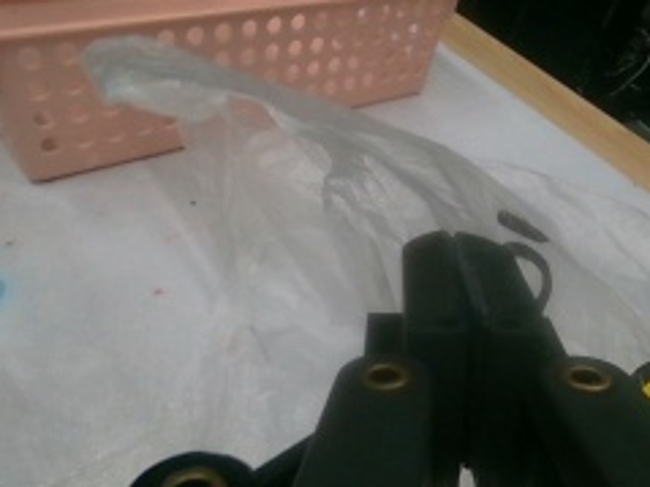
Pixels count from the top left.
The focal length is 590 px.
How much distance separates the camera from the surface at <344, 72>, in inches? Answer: Approximately 15.0 in
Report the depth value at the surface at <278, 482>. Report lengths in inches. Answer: Approximately 2.6 in
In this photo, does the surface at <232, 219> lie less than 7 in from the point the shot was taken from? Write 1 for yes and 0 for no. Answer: 0
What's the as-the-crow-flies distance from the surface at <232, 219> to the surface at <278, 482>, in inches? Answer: Approximately 10.2 in
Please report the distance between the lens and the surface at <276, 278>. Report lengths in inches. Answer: Approximately 11.5 in
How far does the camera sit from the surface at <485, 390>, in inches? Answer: Approximately 3.0 in
